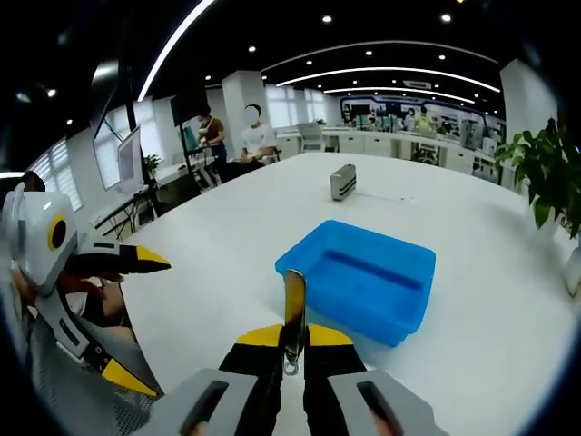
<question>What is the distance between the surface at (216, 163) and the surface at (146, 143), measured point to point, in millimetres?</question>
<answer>Looks like 2454 mm.</answer>
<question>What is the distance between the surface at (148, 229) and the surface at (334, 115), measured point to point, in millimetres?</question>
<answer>Looks like 6527 mm.</answer>
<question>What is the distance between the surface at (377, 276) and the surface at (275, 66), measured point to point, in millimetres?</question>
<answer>Looks like 4929 mm.</answer>
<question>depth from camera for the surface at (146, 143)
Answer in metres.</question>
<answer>It's 2.883 m away.</answer>
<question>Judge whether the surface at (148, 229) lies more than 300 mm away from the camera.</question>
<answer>Yes.</answer>
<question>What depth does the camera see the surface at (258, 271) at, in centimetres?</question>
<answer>Depth: 28.7 cm.</answer>
